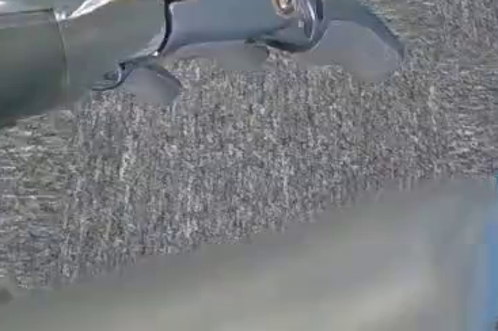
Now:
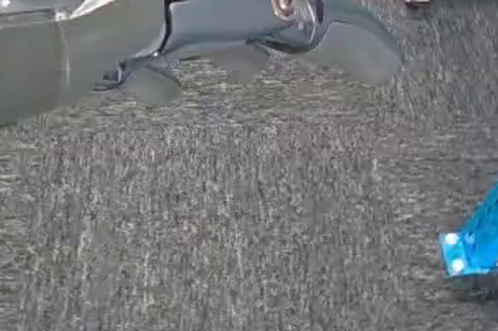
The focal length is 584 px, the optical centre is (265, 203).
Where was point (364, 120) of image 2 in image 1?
[423, 42]
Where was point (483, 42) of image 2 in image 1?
out of view
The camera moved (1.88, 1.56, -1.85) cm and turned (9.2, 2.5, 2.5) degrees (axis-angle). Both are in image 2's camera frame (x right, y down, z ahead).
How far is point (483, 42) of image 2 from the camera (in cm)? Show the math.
Same point in image 1: out of view, so can't triangulate
Depth by eye ≈ 61.6 cm
